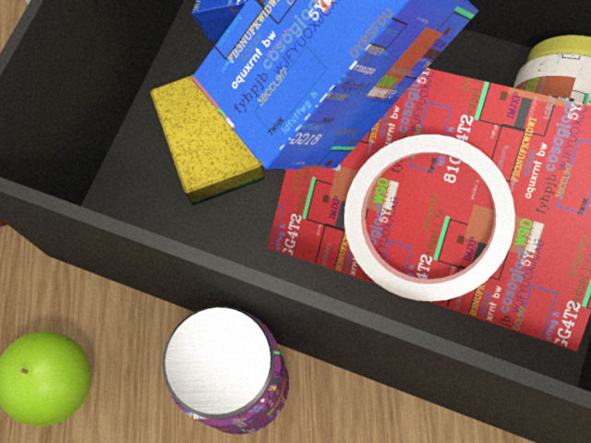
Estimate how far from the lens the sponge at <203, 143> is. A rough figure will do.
Somewhere near 0.55 meters.

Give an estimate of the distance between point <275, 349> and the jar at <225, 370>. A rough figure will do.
Estimated: 0.04 meters.

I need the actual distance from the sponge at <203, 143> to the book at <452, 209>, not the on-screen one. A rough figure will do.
0.20 meters or so.

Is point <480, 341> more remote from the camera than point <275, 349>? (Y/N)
Y

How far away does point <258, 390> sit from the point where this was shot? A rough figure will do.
Roughly 0.42 meters.

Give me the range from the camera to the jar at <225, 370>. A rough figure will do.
Roughly 0.42 meters from the viewpoint.

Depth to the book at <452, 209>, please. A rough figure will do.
I'd say 0.45 meters.

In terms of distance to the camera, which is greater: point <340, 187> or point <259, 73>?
That would be point <340, 187>.

